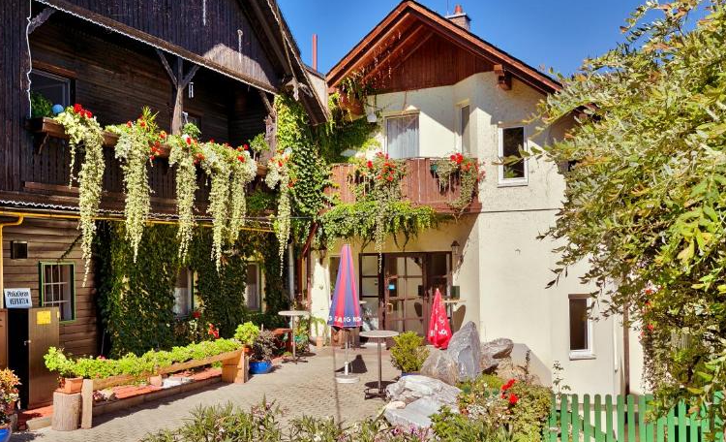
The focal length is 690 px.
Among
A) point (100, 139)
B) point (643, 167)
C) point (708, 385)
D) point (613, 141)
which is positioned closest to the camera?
point (708, 385)

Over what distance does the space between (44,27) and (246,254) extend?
7.68 metres

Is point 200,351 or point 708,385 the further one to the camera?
point 200,351

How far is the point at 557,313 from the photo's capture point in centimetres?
1831

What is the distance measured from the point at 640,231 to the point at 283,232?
49.0 feet

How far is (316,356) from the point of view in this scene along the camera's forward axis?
1958 centimetres

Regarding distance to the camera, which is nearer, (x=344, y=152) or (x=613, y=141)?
(x=613, y=141)

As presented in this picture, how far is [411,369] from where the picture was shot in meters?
14.8

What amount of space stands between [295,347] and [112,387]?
7.27 metres

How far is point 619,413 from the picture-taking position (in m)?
9.96

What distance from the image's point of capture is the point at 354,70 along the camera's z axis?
20757mm

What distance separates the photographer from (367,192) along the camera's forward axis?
19816 millimetres

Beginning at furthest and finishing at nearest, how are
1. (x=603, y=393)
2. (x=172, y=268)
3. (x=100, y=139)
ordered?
(x=603, y=393) > (x=172, y=268) > (x=100, y=139)

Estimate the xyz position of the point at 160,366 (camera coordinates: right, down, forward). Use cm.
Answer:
(-378, 271, 1260)

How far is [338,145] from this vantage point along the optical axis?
21.2m

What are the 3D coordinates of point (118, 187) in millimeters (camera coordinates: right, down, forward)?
(-4837, -664, 13401)

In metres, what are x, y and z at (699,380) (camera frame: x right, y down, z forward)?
(1.66, 0.79, 3.55)

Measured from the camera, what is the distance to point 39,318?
1165 centimetres

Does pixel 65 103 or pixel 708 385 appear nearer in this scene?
pixel 708 385

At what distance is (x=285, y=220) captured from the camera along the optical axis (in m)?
18.4

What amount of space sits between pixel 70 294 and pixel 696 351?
12.5 meters

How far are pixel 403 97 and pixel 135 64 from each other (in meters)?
8.38

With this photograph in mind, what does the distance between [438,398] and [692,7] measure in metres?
8.54
